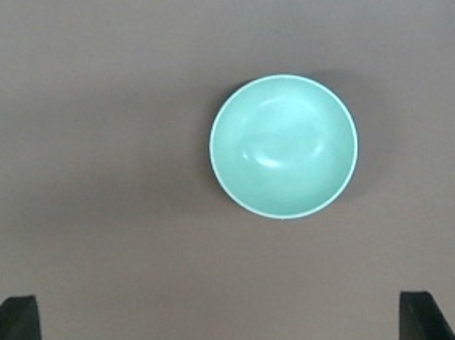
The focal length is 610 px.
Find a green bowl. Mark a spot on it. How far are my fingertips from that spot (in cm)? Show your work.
Where the fingertips would meet: pixel (220, 304), depth: about 16.4 cm
Green bowl: pixel (282, 131), depth: about 59.8 cm
Forward = object depth - fingertip depth = 59.8 - 16.4 = 43.4 cm
Right of the fingertips: about 3.2 cm
Down from the fingertips: about -1.2 cm
Total distance = sqrt(forward^2 + right^2 + down^2) = sqrt(43.4^2 + 3.2^2 + (-1.2)^2) = 43.5 cm
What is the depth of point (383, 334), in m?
0.623
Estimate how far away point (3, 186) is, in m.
0.617
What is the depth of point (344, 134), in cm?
58.1
